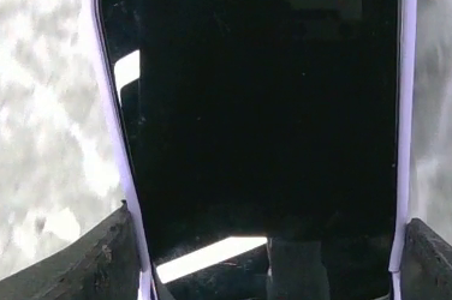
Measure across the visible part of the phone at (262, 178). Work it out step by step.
Physical size ≈ 7.3 cm
Endpoints: (122, 185), (407, 172)
Size in pixels = √((407 - 122)² + (185 - 172)²) = 285 px
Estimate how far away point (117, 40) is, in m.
0.118
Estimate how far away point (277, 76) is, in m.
0.122
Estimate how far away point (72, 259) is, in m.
0.104
